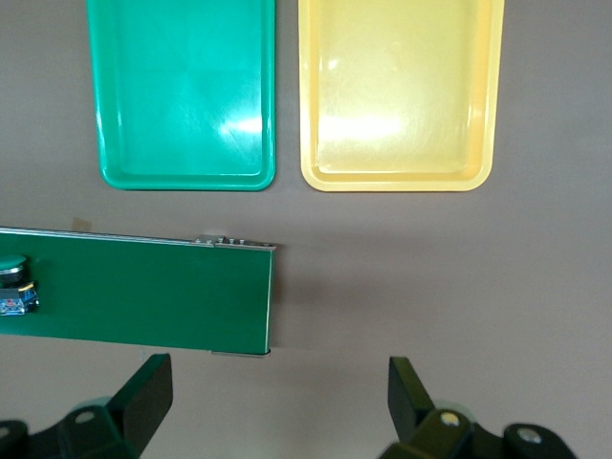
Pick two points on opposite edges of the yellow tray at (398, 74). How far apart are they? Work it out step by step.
Actual size ≈ 26.6 cm
Opposite edges: (300, 95), (496, 95)
Size in pixels = 496 - 300 = 196 px
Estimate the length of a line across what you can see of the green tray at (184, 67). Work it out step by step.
Actual size ≈ 25.3 cm
Opposite edges: (94, 95), (273, 95)
Size in pixels = 273 - 94 = 179 px
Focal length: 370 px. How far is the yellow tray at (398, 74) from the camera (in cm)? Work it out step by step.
Depth = focal length · actual size / size in pixels = 370 · 26.6 / 196 = 50.2 cm
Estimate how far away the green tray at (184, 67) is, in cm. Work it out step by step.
Depth = focal length · actual size / size in pixels = 370 · 25.3 / 179 = 52.3 cm
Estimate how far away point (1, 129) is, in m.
0.55
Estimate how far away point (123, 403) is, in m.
0.11
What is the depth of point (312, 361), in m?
0.59
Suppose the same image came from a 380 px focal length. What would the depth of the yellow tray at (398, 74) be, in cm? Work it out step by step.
Depth = focal length · actual size / size in pixels = 380 · 26.6 / 196 = 51.6 cm
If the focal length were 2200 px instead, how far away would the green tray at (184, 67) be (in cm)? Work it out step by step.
Depth = focal length · actual size / size in pixels = 2200 · 25.3 / 179 = 310.9 cm
